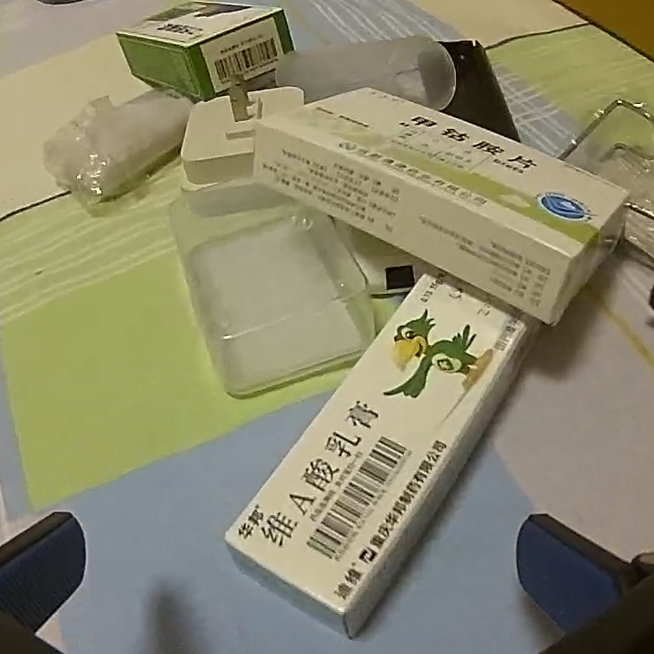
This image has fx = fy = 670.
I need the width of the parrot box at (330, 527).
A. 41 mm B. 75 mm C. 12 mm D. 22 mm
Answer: A
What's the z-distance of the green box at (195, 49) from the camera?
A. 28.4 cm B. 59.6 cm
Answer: A
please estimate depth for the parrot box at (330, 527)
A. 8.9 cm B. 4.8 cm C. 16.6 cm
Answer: C
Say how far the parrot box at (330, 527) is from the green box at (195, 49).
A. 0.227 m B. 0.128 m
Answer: A
